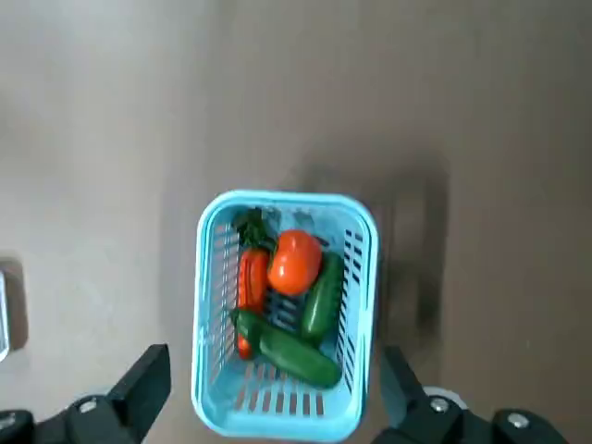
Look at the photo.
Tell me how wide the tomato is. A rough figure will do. The tomato: about 7 cm.
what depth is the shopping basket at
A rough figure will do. It's about 45 cm away.
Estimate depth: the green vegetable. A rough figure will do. 47 cm.
